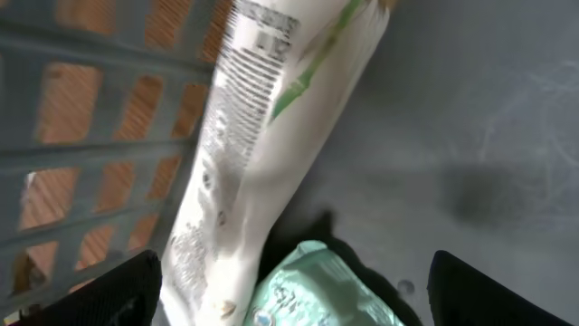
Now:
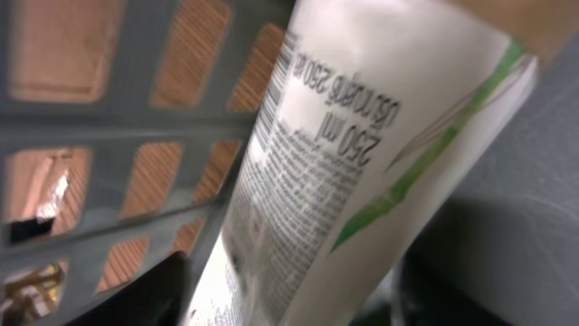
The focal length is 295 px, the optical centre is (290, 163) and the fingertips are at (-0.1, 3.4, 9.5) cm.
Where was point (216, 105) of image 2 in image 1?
[188, 53]
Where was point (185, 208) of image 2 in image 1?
[165, 141]
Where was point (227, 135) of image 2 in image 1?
[196, 79]
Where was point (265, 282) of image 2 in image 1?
[227, 161]
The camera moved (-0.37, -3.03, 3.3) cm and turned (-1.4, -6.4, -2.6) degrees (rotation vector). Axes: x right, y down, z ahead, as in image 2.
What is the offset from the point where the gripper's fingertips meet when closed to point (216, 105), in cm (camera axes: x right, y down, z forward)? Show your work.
Match in image 1: (188, 53)
Lens distortion: small
With the camera's turn undone = (188, 53) rotated by (1.4, 6.4, 2.6) degrees = (228, 45)
Shift in y = 45 - 105 = -60 px
Pixels from centre = 45 - 163 = -118 px
Depth = (focal length × move down - pixels from centre × move ahead) / shift = (295 × (-3.03) - (-118) × 3.3) / (-60) = (-893.85 - (-389.4)) / (-60) = -504.45 / (-60) = 8.4 cm
Right of the camera = (x - centre x) × depth / focal length = (216 - 290) × 8.4 / 295 = -2.1 cm
Down from the camera = (y - centre y) × depth / focal length = (105 - 163) × 8.4 / 295 = -1.7 cm
Offset = (right, down, depth) - fingertips = (-2.1, -1.7, 8.4) - (-0.1, 3.4, 9.5) = (-2.0, -5.1, -1.1) cm
Between the fingers? no
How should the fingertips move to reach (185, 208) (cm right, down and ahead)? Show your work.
Match in image 1: (165, 141)
Lens distortion: small
With the camera's turn undone = (165, 141) rotated by (1.4, 6.4, 2.6) degrees = (203, 130)
Shift in y = 130 - 208 = -78 px
Pixels from centre = 130 - 163 = -33 px
Depth = (focal length × move down - pixels from centre × move ahead) / shift = (295 × (-3.03) - (-33) × 3.3) / (-78) = (-893.85 - (-108.9)) / (-78) = -784.95 / (-78) = 10.1 cm
Right of the camera = (x - centre x) × depth / focal length = (185 - 290) × 10.1 / 295 = -3.6 cm
Down from the camera = (y - centre y) × depth / focal length = (208 - 163) × 10.1 / 295 = 1.5 cm
Offset = (right, down, depth) - fingertips = (-3.6, 1.5, 10.1) - (-0.1, 3.4, 9.5) = (-3.5, -1.9, 0.6) cm
Between the fingers? maybe
